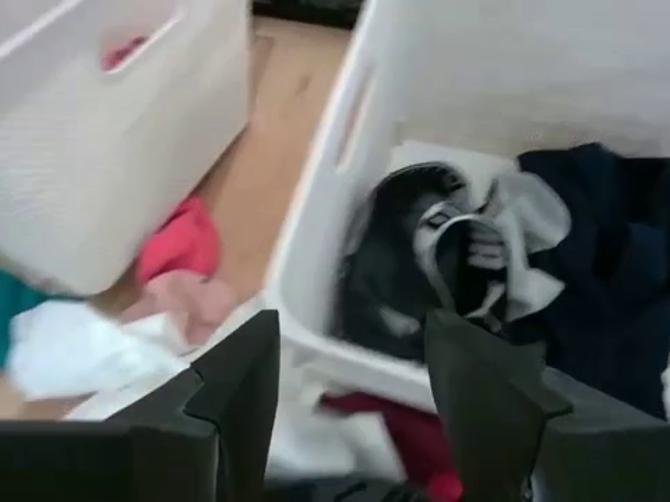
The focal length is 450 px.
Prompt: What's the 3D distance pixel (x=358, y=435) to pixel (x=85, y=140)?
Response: 25.9 centimetres

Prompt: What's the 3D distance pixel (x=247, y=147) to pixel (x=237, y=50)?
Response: 10.7 centimetres

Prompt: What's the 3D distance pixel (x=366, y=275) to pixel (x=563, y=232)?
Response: 15.8 centimetres

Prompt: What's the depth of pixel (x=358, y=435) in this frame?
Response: 30.5 centimetres

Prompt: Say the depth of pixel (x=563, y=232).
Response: 34.7 centimetres

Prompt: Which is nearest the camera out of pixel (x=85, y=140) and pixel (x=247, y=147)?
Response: pixel (x=85, y=140)

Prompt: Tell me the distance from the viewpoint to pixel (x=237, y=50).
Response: 40.2 centimetres

